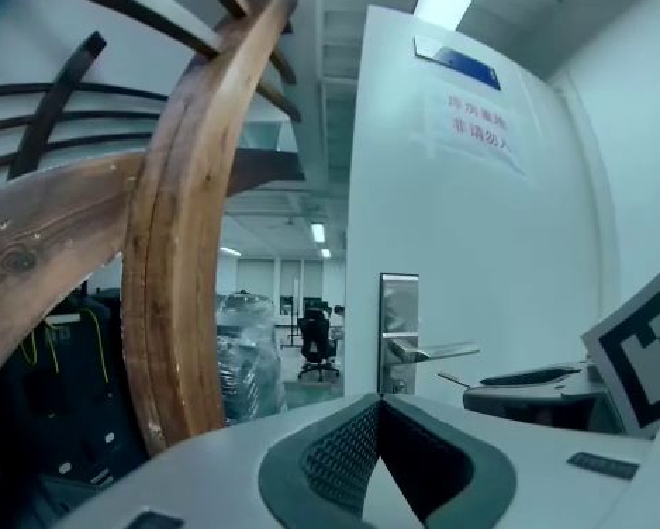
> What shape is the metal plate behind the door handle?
A tall rectangle.
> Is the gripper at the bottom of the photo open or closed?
It looks open.
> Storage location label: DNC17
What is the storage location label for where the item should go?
DNC17
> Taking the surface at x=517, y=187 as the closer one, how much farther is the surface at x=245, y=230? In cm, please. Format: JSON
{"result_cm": 299.1}
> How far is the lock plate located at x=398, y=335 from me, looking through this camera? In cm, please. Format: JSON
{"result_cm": 32.0}
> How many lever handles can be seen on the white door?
One.
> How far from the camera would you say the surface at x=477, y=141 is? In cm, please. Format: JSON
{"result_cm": 38.1}
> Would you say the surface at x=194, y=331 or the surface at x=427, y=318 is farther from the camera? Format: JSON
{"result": "surface at x=194, y=331"}
